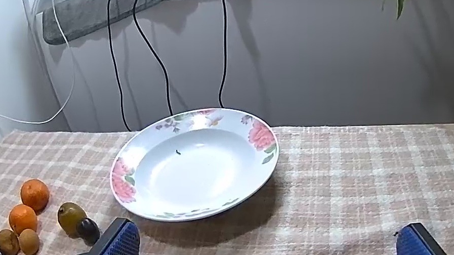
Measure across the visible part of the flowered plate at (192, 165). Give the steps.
Physical size ≈ 17.6 cm
Opposite edges: (112, 192), (276, 137)
Size in pixels = √((276 - 112)² + (192 - 137)²) = 173 px
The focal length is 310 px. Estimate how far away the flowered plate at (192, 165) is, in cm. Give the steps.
Depth = focal length · physical size / size in pixels = 310 · 17.6 / 173 = 31.5 cm
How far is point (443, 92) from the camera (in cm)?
52.7
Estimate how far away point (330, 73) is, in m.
0.536
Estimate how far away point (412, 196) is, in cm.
27.8
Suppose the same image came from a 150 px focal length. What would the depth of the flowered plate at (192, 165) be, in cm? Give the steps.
Depth = focal length · physical size / size in pixels = 150 · 17.6 / 173 = 15.3 cm
